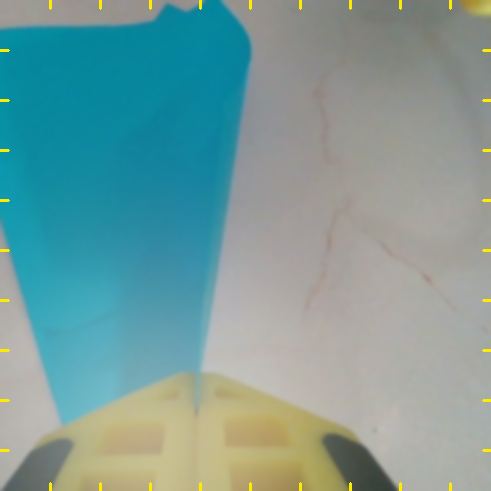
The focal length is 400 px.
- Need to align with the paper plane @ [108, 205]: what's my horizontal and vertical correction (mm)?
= left 26, up 30
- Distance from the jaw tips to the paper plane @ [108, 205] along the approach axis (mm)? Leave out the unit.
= 44
